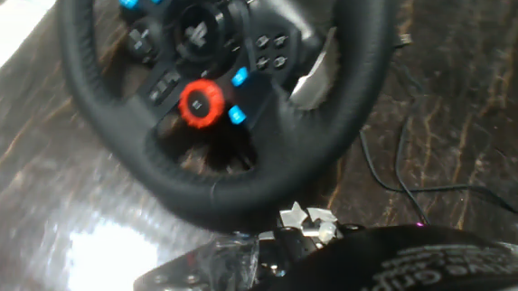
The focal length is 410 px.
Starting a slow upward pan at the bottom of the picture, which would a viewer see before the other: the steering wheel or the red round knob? the red round knob
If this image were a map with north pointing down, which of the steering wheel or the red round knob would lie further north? the red round knob
